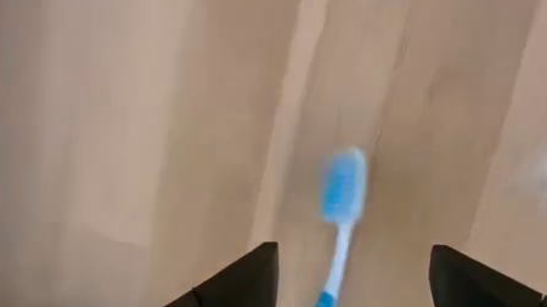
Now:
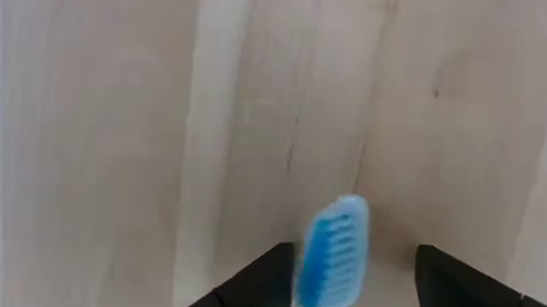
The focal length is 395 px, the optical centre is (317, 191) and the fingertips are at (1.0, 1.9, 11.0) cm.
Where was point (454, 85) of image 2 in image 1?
[441, 90]
